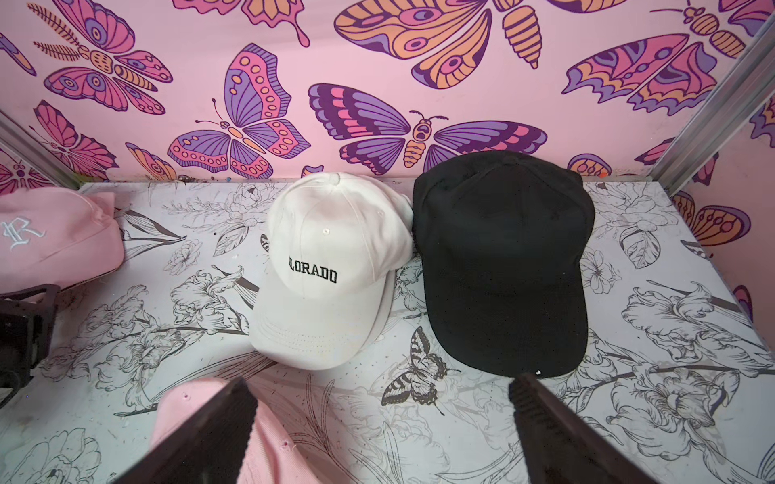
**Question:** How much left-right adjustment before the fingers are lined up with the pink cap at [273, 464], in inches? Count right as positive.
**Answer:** -4

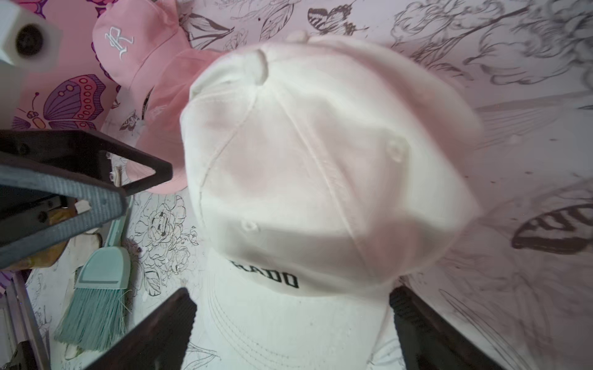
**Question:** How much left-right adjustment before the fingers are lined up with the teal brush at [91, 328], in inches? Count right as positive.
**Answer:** -10

